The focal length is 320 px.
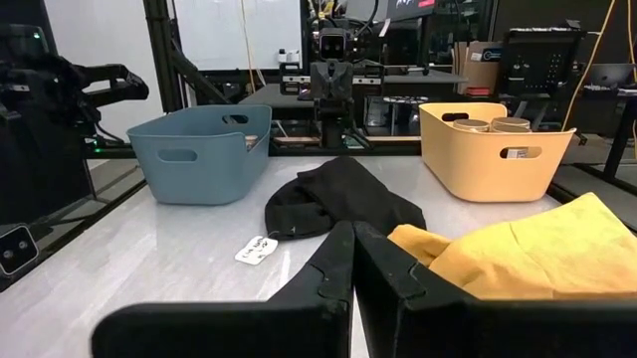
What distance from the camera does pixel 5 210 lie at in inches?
72.99

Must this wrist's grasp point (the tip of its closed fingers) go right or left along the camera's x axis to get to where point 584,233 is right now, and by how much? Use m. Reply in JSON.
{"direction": "right", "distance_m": 0.280}

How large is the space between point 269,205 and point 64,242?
27.2 cm

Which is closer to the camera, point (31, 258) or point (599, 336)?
point (599, 336)

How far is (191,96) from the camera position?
75.0 centimetres

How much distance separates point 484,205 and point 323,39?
38.5 centimetres

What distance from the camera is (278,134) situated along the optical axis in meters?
0.85

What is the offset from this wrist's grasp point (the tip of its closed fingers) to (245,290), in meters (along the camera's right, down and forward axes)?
(-0.090, 0.097, 0.229)

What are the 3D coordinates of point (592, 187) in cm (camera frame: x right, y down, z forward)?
(232.7, 6.1, 276.4)

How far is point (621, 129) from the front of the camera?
9.345ft

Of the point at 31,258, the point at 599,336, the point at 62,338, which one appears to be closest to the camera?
the point at 599,336

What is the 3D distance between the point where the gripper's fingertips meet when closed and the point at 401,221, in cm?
33.0

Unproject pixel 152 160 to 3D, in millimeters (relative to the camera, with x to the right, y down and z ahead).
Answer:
(-247, -29, 472)

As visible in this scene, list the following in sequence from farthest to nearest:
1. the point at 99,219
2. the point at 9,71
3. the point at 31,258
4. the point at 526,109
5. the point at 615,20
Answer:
the point at 526,109 > the point at 615,20 > the point at 9,71 > the point at 99,219 > the point at 31,258

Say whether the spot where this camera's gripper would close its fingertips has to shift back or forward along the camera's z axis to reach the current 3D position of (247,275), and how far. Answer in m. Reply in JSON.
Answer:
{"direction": "forward", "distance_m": 0.251}

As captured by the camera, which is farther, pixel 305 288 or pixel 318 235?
pixel 318 235

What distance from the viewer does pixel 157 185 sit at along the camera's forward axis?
0.50m

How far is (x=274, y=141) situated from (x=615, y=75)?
295.7cm

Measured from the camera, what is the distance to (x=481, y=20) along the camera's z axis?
9.115 ft

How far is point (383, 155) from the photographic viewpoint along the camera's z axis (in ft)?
2.52

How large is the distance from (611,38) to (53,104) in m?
3.31

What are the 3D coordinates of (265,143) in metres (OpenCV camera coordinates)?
(-0.114, -0.074, 0.655)

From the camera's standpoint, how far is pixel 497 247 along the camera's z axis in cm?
31.5

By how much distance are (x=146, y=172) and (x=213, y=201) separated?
10.7 centimetres

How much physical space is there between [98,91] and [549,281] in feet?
3.03

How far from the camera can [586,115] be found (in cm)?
317.5

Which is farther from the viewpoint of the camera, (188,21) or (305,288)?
(188,21)
